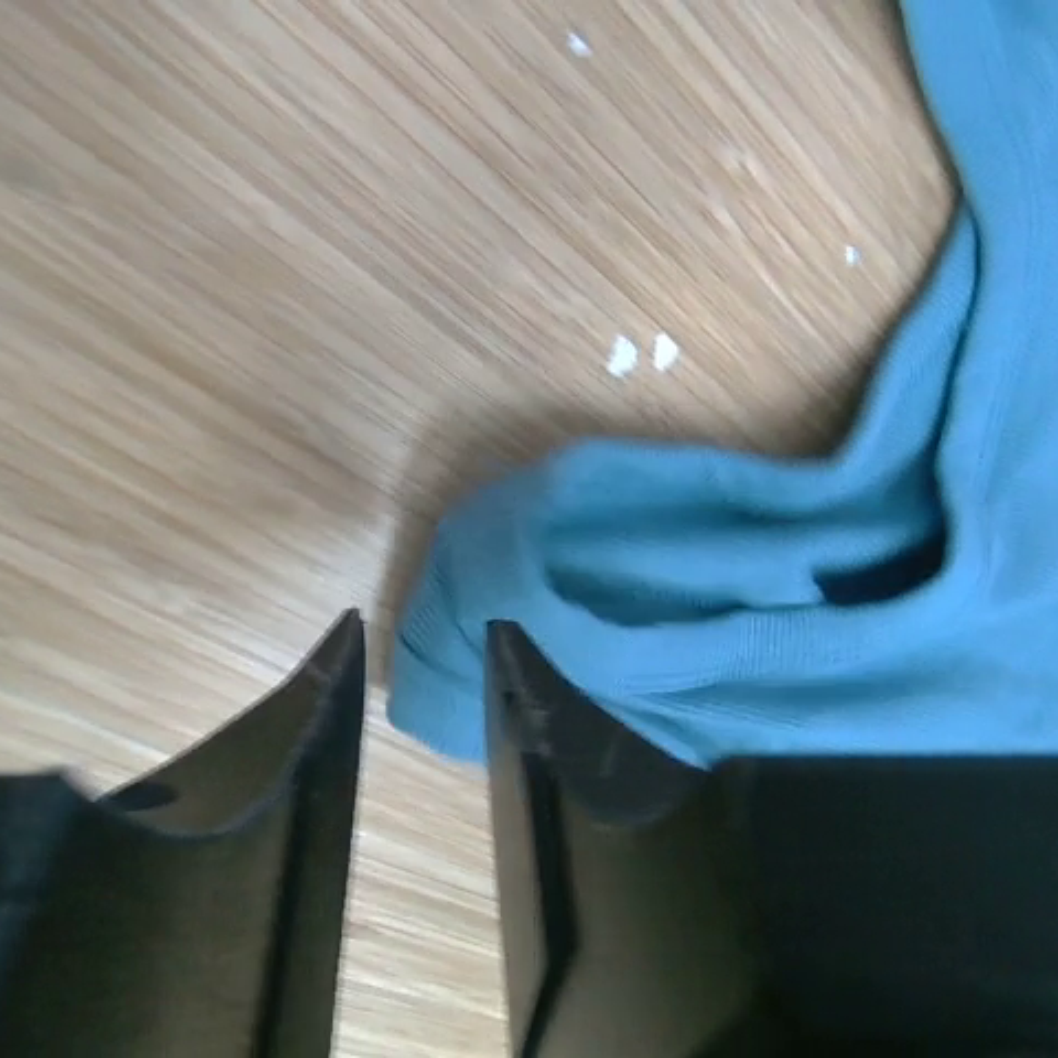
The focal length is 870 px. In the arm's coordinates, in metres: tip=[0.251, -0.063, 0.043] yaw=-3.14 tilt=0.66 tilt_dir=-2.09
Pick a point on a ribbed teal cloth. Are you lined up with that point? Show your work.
Ribbed teal cloth: at (929, 589)
Spot straight below the gripper: (371, 573)
Error right in the image ~ 0.137 m
Error up in the image ~ -0.015 m
Image right, in the arm's axes = (cos(yaw), sin(yaw)) = (cos(-3.14), sin(-3.14)) = (-1.000, -0.002)
Image up, in the arm's axes = (-sin(yaw), cos(yaw)) = (0.002, -1.000)
Move = error right * image right + error up * image up = 0.137 * (-1.000, -0.002) + (-0.015) * (0.002, -1.000) = (-0.137, 0.015) m
Target = tip + move = (0.251, -0.063) + (-0.137, 0.015) = (0.114, -0.048) m
Length of the move = sqrt((-0.137)**2 + 0.015**2) = 0.138 m
Lined up (within 0.02 m)? 0.138 >= 0.02, so no
